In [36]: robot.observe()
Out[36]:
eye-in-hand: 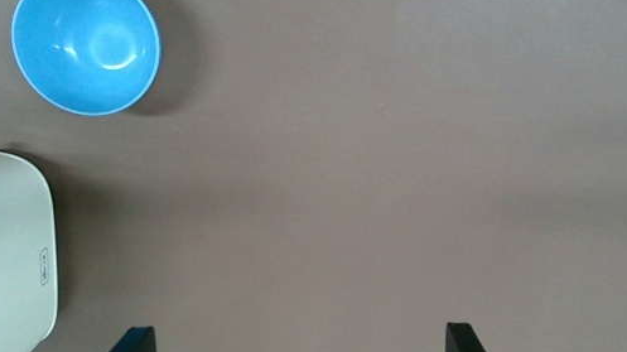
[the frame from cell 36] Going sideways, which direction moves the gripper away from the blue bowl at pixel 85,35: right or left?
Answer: right
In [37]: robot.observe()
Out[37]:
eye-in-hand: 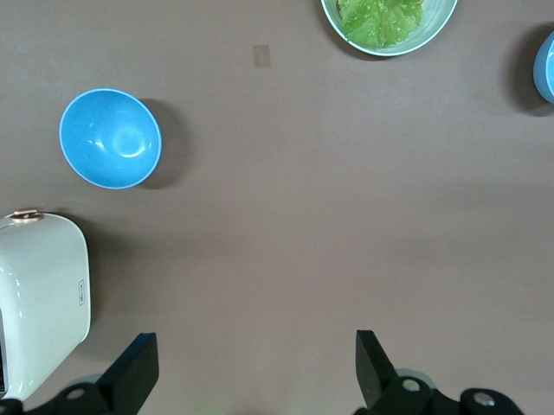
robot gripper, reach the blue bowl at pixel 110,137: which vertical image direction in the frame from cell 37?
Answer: up
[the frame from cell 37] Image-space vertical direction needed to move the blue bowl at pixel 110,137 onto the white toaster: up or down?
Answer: down
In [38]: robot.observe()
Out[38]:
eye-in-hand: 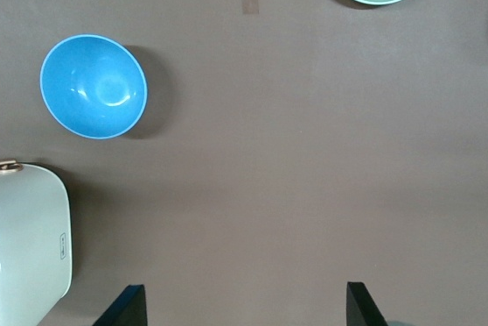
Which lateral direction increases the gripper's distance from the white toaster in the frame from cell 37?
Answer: right
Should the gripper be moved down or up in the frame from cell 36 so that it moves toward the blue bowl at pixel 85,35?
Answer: up
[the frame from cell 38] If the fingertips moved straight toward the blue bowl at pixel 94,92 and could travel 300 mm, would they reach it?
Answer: nope
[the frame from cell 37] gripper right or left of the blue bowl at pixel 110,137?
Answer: right
